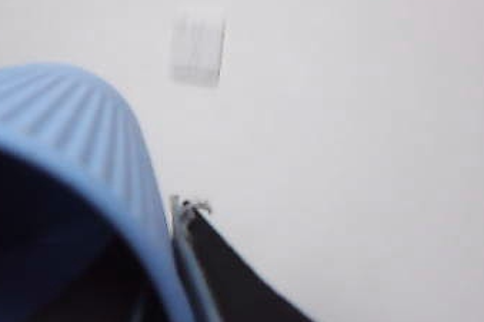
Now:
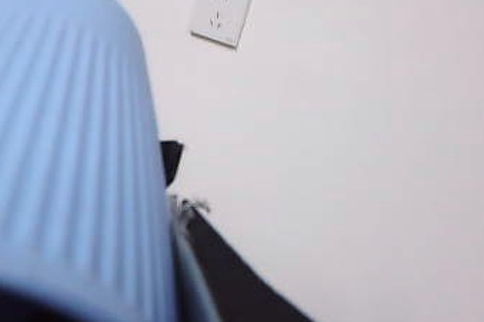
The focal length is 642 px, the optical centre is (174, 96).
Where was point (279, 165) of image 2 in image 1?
[278, 184]
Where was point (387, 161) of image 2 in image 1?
[380, 163]
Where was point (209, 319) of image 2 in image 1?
on the gripper
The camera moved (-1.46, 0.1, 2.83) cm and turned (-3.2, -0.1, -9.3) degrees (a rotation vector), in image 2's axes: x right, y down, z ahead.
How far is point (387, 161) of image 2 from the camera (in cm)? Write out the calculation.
Same point in image 1: (380, 163)
Lens distortion: small
Without the rotation = (380, 163) rotated by (3.2, 0.1, 9.3) degrees = (369, 159)
Parallax in x = 369 - 387 = -18 px
Pixels from centre = 369 - 174 = 195 px
Depth = (focal length * move right - pixels from centre * move ahead) / parallax = (642 * (-1.46) - 195 * 2.83) / (-18) = (-937.32 - 551.85) / (-18) = -1489.17 / (-18) = 82.7 cm
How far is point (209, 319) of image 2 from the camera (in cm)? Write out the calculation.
Same point in image 1: it moves with the camera, so can't triangulate
Depth ~ 8.7 cm
